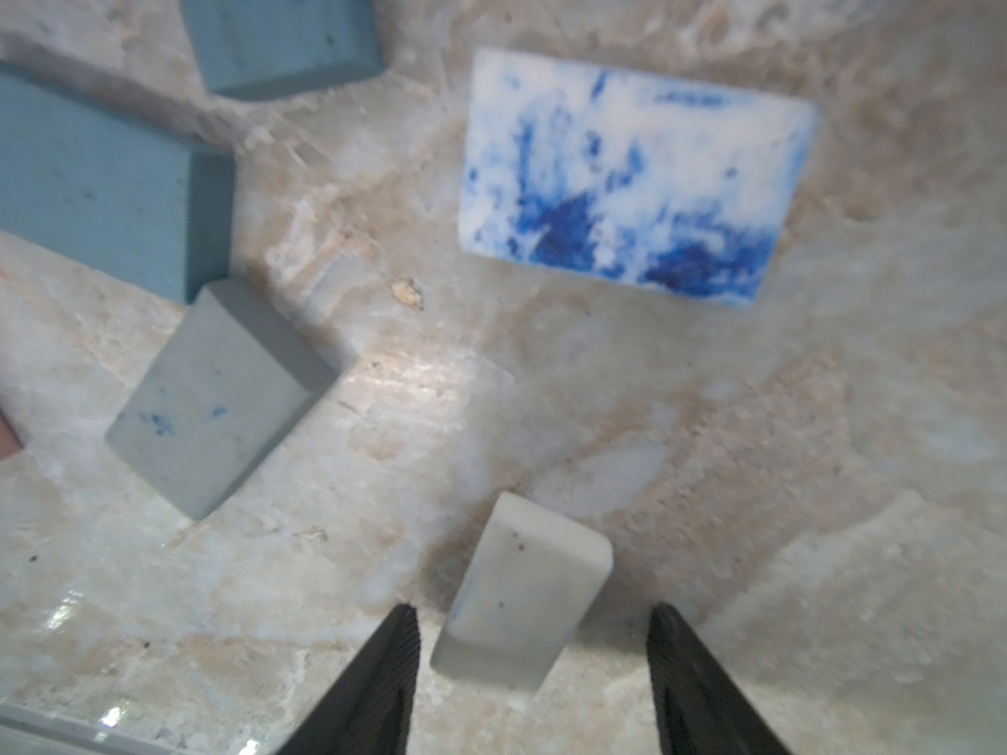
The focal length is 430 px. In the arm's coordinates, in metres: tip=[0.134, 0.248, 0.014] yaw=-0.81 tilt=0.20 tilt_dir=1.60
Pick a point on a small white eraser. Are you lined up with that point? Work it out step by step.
Small white eraser: at (521, 585)
Going straight down, the gripper lands at: (538, 630)
Offset right in the image ≈ -0.004 m
Offset up in the image ≈ 0.016 m
Image right, in the arm's axes = (cos(yaw), sin(yaw)) = (cos(-0.81), sin(-0.81)) = (0.689, -0.724)
Image up, in the arm's axes = (-sin(yaw), cos(yaw)) = (0.724, 0.689)
Move = offset right × image right + offset up × image up = -0.004 × (0.689, -0.724) + 0.016 × (0.724, 0.689) = (0.009, 0.014) m
Goal = tip + move = (0.134, 0.248) + (0.009, 0.014) = (0.143, 0.262) m
Length of the move = √(0.009² + 0.014²) = 0.017 m
Lined up (within 0.02 m)? 0.017 < 0.02, so yes
